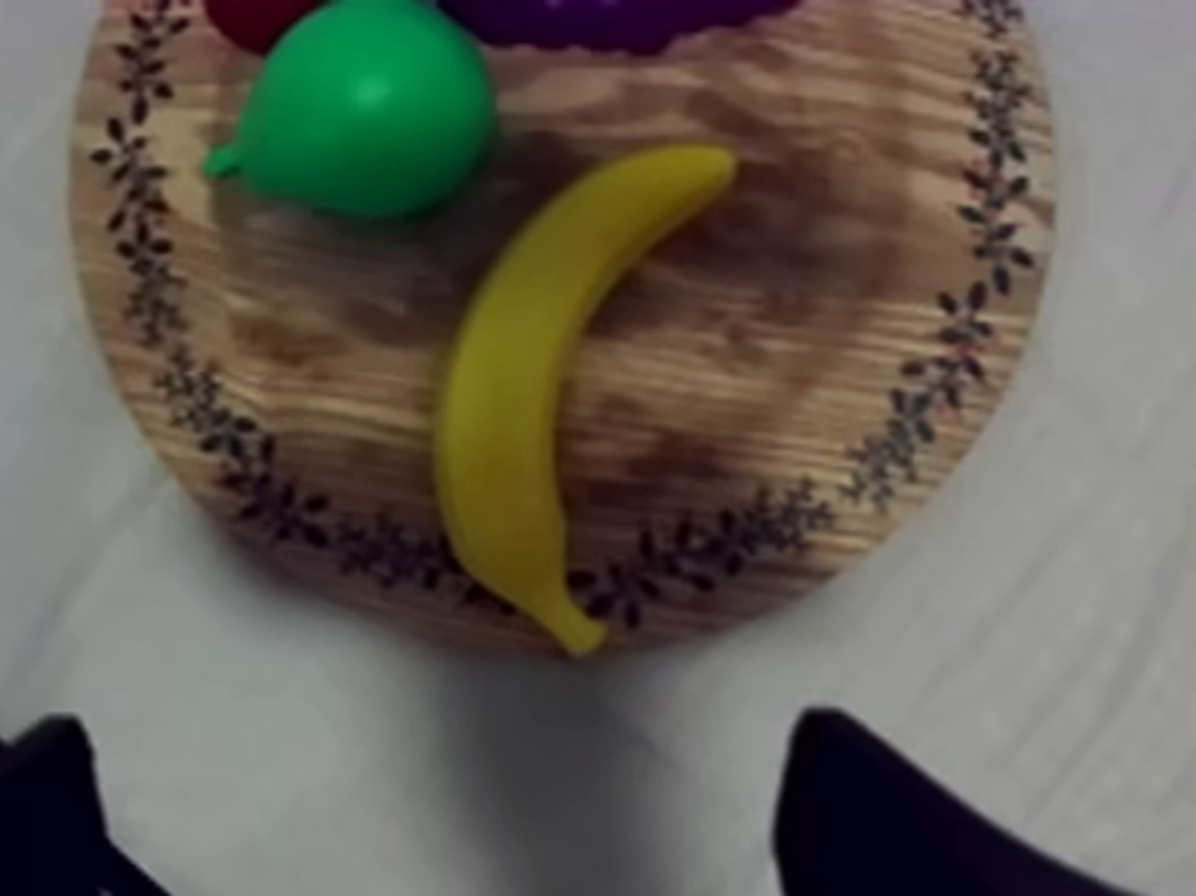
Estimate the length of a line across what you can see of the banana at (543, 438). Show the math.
True span ≈ 12.3 cm
Opposite edges: (499, 595), (622, 159)
Apparent span = √((622 - 499)² + (595 - 159)²) = 453 px
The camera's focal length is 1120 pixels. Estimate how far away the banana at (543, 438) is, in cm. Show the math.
Depth = focal length · true span / apparent span = 1120 · 12.3 / 453 = 30.4 cm
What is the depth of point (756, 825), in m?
0.339
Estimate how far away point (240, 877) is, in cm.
35.9
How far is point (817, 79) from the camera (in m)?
0.307
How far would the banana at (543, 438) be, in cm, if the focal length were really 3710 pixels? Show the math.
Depth = focal length · true span / apparent span = 3710 · 12.3 / 453 = 100.7 cm
